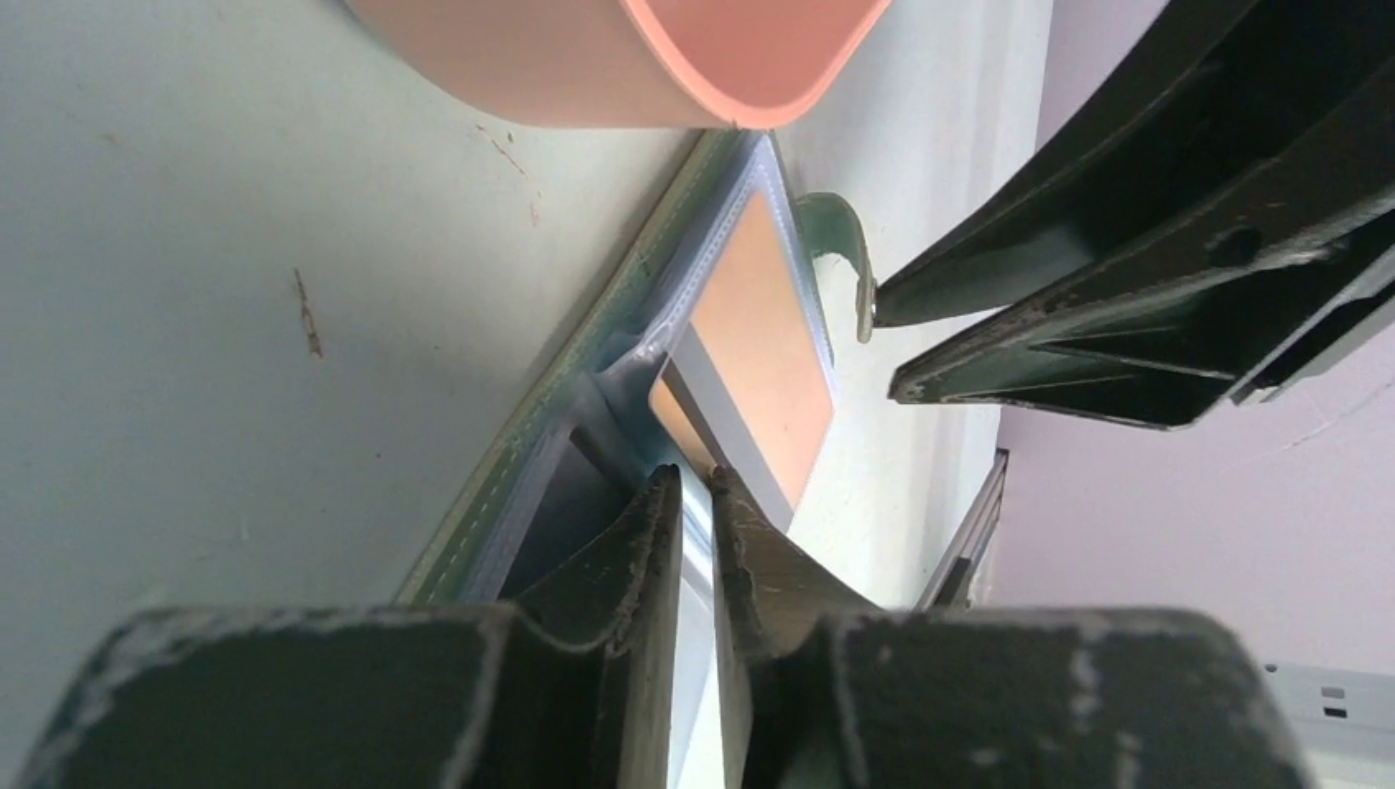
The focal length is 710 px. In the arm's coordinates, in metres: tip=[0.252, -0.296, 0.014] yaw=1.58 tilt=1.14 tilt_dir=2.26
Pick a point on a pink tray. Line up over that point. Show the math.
Pink tray: pixel (555, 61)
Where the gripper would land: (654, 472)
Offset right in the image ≈ -0.060 m
Offset up in the image ≈ 0.071 m
Image right, in the arm's axes = (cos(yaw), sin(yaw)) = (cos(1.58), sin(1.58)) = (-0.009, 1.000)
Image up, in the arm's axes = (-sin(yaw), cos(yaw)) = (-1.000, -0.009)
Move = offset right * image right + offset up * image up = -0.060 * (-0.009, 1.000) + 0.071 * (-1.000, -0.009) = (-0.070, -0.061) m
Goal = tip + move = (0.252, -0.296) + (-0.070, -0.061) = (0.182, -0.357) m
Distance to move = sqrt((-0.070)^2 + (-0.061)^2) = 0.093 m
Lined up to begin with (within 0.02 m)? 0.093 >= 0.02, so no
